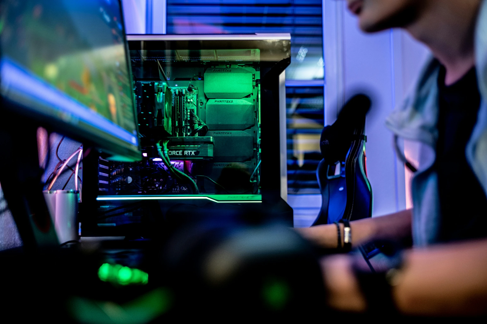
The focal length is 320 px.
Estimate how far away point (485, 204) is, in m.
0.41
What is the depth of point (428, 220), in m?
0.47
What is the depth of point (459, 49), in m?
0.45
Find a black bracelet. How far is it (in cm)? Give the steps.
Position in the image: (346, 235)
Edge pixels: (345, 218), (348, 251)
Size in the image = √((348 − 345)² + (251 − 218)²) = 33 px
Actual size ≈ 5.9 cm
Distance from the camera = focal length × actual size ÷ size in the image = 320 × 5.9 ÷ 33 = 57.2 cm
